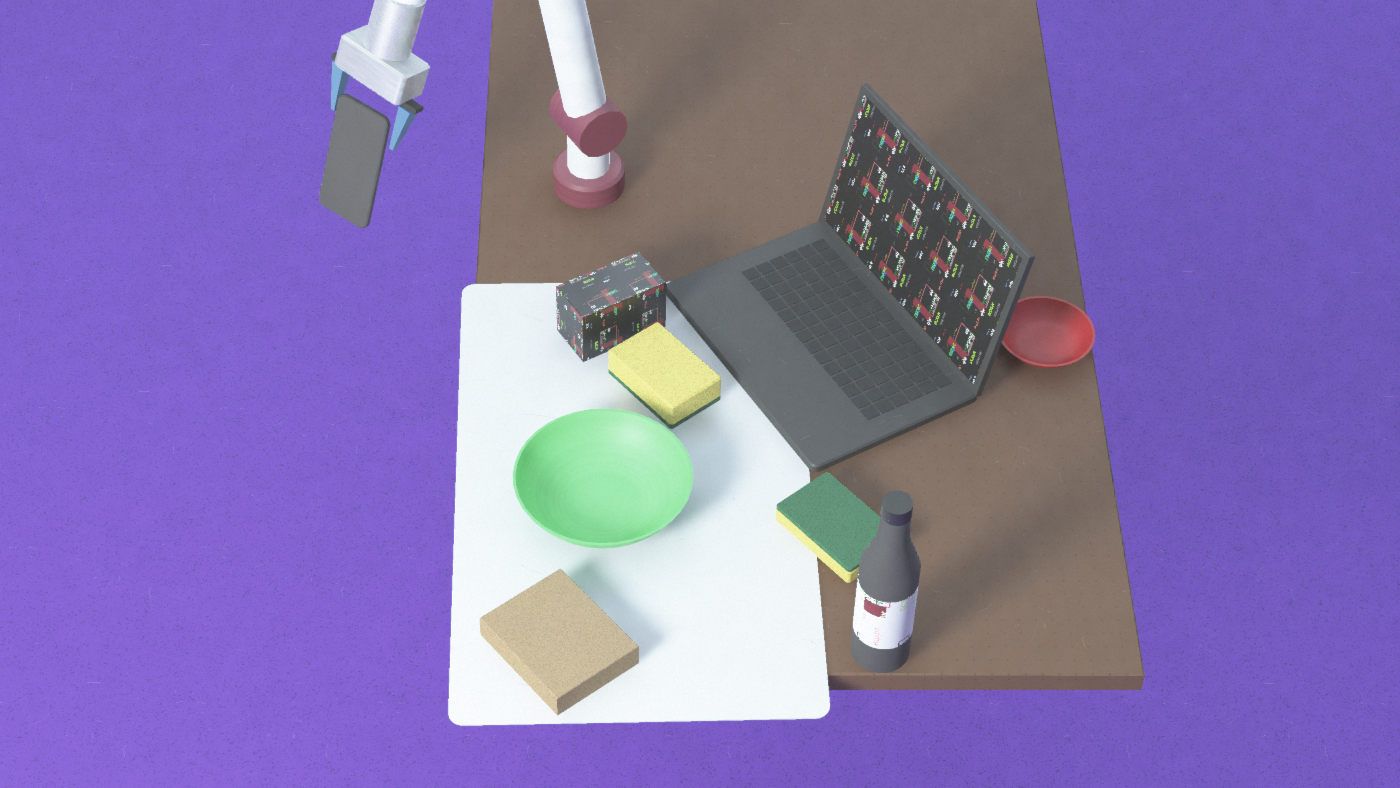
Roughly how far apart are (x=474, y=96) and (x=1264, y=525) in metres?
1.53

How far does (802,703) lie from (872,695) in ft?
3.41

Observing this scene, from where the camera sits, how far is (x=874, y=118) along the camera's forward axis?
9.571 feet

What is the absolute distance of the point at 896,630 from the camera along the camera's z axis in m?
2.57

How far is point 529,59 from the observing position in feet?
10.67

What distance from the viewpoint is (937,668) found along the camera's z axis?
262.8 cm

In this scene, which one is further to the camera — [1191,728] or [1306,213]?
[1306,213]

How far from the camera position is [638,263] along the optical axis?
2.91m

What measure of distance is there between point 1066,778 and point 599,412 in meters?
1.08

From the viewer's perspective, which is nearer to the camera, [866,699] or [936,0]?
[936,0]

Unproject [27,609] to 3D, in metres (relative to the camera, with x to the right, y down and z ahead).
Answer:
(-0.952, 0.305, 3.687)

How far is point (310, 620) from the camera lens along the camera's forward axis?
3684 millimetres

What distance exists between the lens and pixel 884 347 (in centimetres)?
291.0

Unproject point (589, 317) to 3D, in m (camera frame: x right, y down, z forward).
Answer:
(-0.121, -0.084, 2.855)

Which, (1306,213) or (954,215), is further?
(1306,213)

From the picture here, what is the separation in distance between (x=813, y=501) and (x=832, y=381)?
18.7 cm

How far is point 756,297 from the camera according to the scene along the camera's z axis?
296.0 centimetres
